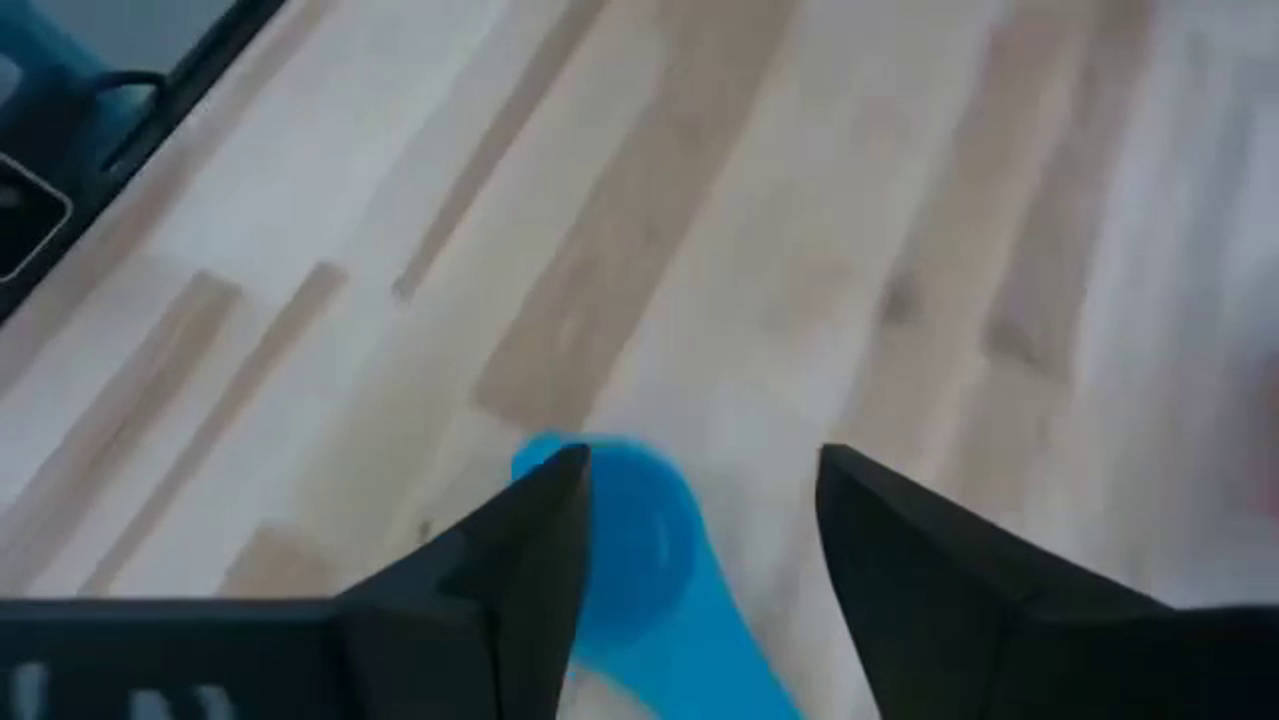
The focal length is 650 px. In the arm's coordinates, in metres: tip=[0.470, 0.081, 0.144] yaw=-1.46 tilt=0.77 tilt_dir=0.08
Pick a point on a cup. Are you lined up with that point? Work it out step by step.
Cup: pixel (630, 541)
Where the gripper would land if it went straight down: (670, 559)
Offset right in the image ≈ -0.013 m
Offset up in the image ≈ 0.006 m
Image right, in the arm's axes = (cos(yaw), sin(yaw)) = (cos(-1.46), sin(-1.46)) = (0.111, -0.994)
Image up, in the arm's axes = (-sin(yaw), cos(yaw)) = (0.994, 0.111)
Move = offset right × image right + offset up × image up = -0.013 × (0.111, -0.994) + 0.006 × (0.994, 0.111) = (0.005, 0.014) m
New position = tip + move = (0.470, 0.081) + (0.005, 0.014) = (0.475, 0.095) m
Distance to move = √(0.005² + 0.014²) = 0.015 m
Lined up (within 0.02 m)? 0.015 < 0.02, so yes
